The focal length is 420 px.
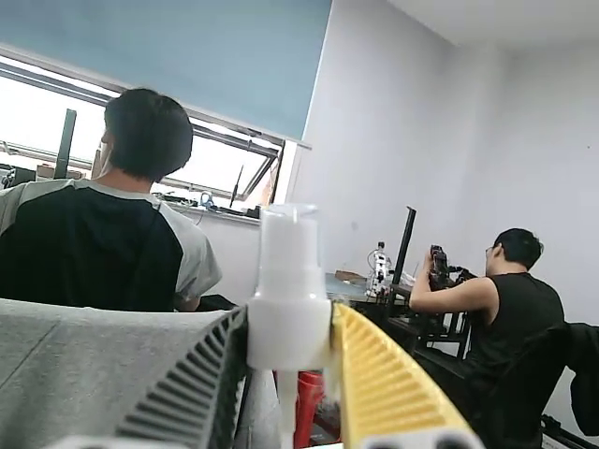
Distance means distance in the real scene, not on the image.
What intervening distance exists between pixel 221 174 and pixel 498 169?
6.927 ft

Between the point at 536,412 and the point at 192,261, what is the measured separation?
1394 mm

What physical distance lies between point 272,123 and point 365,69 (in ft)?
3.006

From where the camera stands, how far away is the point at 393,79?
3304mm

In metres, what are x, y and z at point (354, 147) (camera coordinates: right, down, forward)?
(0.402, -0.596, 3.223)

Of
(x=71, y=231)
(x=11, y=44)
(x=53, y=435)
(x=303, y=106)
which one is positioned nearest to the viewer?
(x=53, y=435)

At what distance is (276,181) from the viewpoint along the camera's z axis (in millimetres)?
2951

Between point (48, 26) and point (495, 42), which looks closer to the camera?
point (48, 26)

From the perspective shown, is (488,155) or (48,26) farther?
(488,155)

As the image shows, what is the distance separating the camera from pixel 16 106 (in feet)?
7.171

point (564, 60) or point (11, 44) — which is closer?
point (11, 44)

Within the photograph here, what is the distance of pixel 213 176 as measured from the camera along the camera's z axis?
2.749m

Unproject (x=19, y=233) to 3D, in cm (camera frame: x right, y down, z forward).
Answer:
(-55.2, 1.6, 82.7)

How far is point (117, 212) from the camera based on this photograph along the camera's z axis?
897 mm

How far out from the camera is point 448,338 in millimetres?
1990

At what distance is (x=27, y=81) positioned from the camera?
7.178 ft

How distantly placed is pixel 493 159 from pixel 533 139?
0.314 metres

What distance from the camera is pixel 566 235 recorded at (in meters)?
2.810

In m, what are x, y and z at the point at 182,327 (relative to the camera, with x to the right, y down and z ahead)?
(-0.168, 0.144, 0.593)

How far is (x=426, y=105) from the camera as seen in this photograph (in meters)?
3.506

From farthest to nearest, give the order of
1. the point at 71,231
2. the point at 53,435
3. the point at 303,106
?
the point at 303,106 → the point at 71,231 → the point at 53,435

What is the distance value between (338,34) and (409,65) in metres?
0.712

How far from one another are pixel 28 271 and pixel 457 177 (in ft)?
10.606
